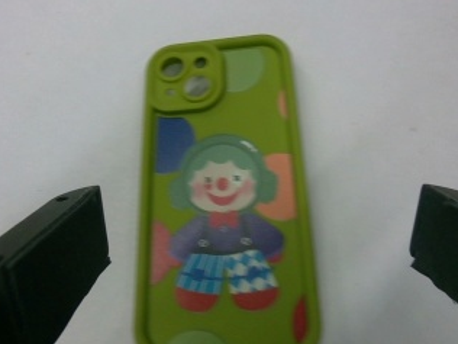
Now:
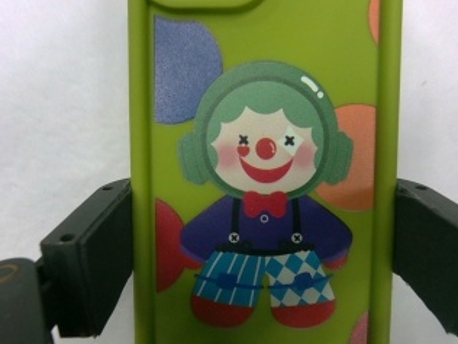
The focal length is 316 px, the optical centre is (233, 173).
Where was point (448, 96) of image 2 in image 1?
[375, 130]
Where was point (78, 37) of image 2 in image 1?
[114, 123]
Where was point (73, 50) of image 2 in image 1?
[110, 131]
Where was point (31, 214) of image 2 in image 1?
hidden
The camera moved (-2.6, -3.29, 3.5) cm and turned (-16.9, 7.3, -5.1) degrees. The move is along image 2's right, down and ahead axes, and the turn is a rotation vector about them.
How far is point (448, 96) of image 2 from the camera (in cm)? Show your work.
Match in image 1: (375, 130)
Lens distortion: small
With the camera's turn undone = (375, 130) rotated by (16.9, -7.3, 5.1) degrees = (346, 45)
Disparity in x = 346 - 448 = -102 px
Pixels from centre = 346 - 233 = 113 px
Depth = (focal length * move right - pixels from centre * move ahead) / disparity = (316 * (-2.6) - 113 * 3.5) / (-102) = (-821.6 - 395.5) / (-102) = -1217.1 / (-102) = 11.9 cm
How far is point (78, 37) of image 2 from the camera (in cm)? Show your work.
Match in image 1: (114, 123)
Lens distortion: small
With the camera's turn undone = (114, 123) rotated by (16.9, -7.3, 5.1) degrees = (60, -2)
Disparity in y = -2 - 37 = -39 px
Pixels from centre = -2 - 173 = -175 px
Depth = (focal length * move down - pixels from centre * move ahead) / disparity = (316 * (-3.29) - (-175) * 3.5) / (-39) = (-1039.64 - (-612.5)) / (-39) = -427.14 / (-39) = 11.0 cm
